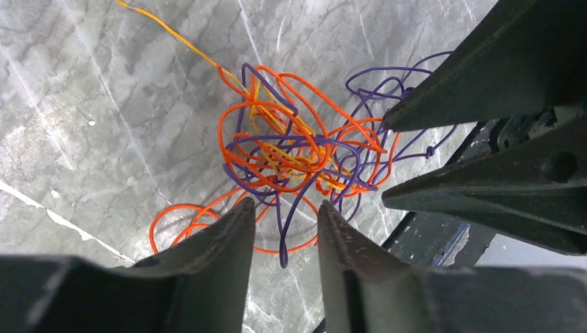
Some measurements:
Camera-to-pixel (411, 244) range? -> 27.3 centimeters
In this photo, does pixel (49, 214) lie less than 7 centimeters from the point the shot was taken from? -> No
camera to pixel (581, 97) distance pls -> 12.3 centimeters
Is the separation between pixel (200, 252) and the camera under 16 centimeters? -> Yes
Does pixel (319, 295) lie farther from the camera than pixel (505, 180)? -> Yes
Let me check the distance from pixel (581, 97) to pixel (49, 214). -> 23.4 centimeters
